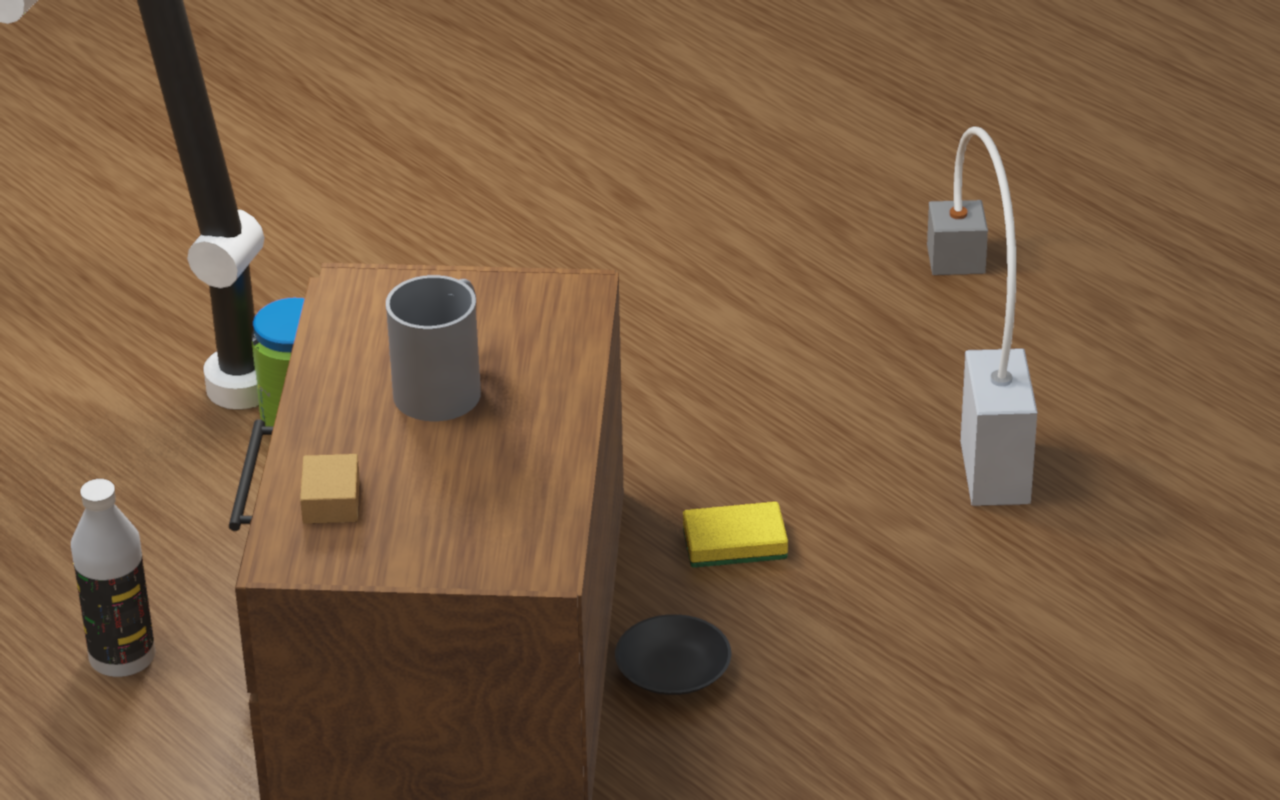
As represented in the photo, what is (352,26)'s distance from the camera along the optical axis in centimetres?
402.7

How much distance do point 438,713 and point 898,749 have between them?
439 mm

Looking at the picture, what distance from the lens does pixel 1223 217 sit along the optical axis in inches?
144.89

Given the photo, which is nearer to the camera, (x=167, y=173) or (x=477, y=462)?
(x=477, y=462)

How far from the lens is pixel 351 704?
2.873 m

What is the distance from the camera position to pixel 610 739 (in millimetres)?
3037

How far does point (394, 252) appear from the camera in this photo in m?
3.651

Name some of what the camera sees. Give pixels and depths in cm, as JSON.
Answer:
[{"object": "bowl", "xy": [673, 654], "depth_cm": 312.1}, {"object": "box", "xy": [330, 488], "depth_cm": 285.6}]

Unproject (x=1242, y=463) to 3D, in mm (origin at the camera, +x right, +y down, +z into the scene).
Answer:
(607, 64, 3339)

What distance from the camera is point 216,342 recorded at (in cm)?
341.0

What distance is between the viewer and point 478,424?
9.738 feet

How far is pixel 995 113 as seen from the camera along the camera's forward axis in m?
3.853

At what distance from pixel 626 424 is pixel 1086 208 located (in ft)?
2.089

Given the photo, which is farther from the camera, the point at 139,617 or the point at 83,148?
the point at 83,148

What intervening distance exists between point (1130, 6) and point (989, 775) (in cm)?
135.5

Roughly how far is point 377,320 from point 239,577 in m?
0.366

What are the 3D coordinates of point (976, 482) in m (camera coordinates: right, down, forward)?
(0.332, 0.081, 3.272)

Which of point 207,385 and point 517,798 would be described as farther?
point 207,385
